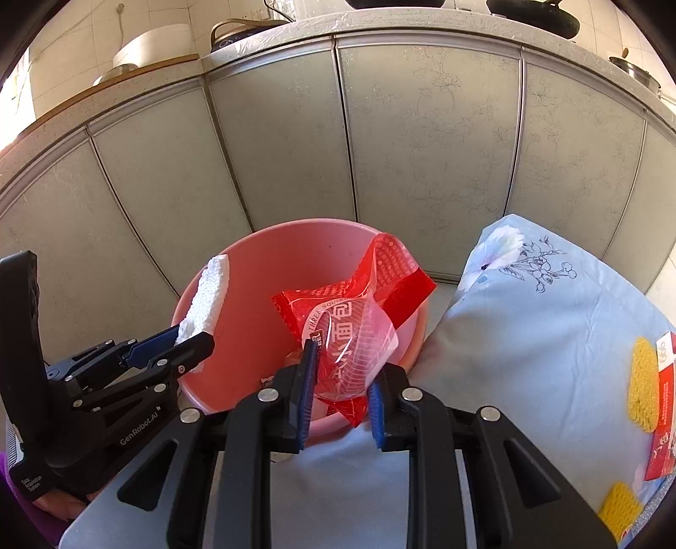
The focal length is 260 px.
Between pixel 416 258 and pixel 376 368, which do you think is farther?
pixel 416 258

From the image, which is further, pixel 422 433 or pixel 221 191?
pixel 221 191

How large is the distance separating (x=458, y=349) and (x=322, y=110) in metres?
0.572

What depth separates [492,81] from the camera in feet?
1.112

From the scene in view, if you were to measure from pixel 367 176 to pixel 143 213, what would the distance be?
54.2 cm

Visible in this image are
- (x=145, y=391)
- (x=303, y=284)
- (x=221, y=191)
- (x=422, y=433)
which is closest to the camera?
(x=422, y=433)

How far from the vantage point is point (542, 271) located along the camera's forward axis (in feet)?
0.593

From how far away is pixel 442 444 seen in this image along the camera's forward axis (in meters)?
0.053

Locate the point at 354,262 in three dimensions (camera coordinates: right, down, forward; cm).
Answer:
(1.7, -1.8, 28.9)

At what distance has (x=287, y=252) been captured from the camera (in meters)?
0.298

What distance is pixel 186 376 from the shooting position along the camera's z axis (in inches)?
6.39

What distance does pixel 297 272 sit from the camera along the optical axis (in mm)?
315

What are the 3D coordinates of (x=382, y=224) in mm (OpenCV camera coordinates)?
(119, -148, 697)

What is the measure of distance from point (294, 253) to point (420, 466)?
0.894 feet

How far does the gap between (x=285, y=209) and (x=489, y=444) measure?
779mm

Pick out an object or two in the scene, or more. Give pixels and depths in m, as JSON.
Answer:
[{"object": "light blue flowered cloth", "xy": [528, 338], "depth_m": 0.152}]

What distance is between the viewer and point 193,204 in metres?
0.594

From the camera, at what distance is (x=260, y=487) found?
0.041 meters
